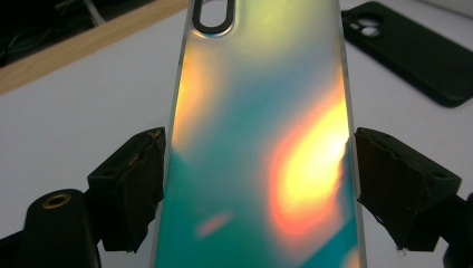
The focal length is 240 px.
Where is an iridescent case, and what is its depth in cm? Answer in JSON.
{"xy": [251, 112], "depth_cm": 8.7}
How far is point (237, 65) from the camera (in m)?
0.09
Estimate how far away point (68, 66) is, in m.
0.29
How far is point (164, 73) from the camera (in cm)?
27.0
